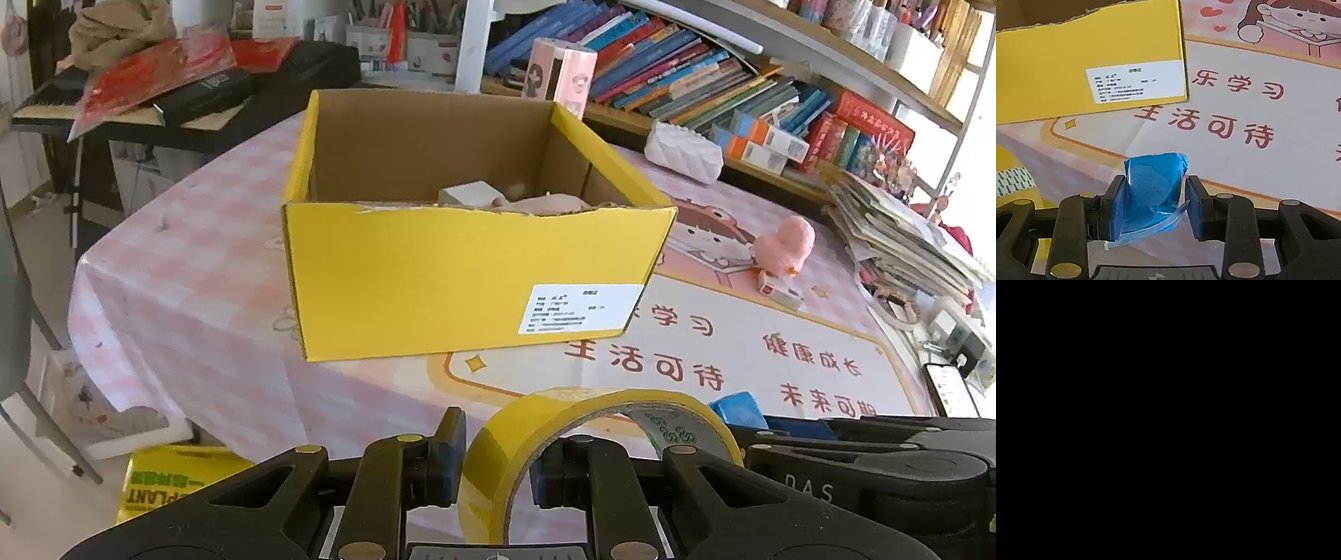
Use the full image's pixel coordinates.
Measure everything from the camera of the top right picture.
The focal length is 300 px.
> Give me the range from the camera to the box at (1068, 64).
About 249 mm from the camera.
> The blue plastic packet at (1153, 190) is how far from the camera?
It's about 132 mm away.
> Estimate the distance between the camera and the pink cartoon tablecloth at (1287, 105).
Somewhere near 282 mm.
